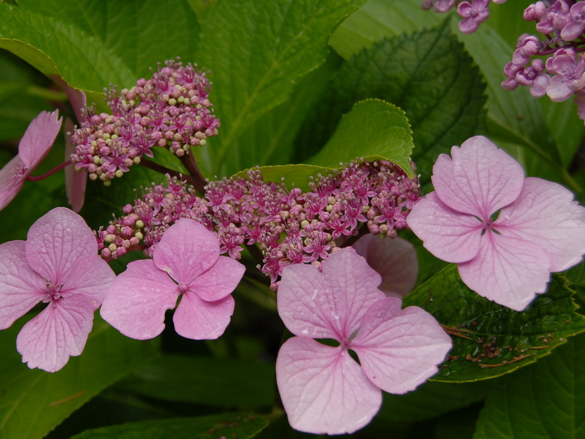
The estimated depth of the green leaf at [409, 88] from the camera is 12.8 inches.
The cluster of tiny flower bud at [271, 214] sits 10.7 inches from the camera.
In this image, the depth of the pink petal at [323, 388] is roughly 9.9 inches.
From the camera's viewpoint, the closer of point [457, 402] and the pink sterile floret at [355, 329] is the pink sterile floret at [355, 329].
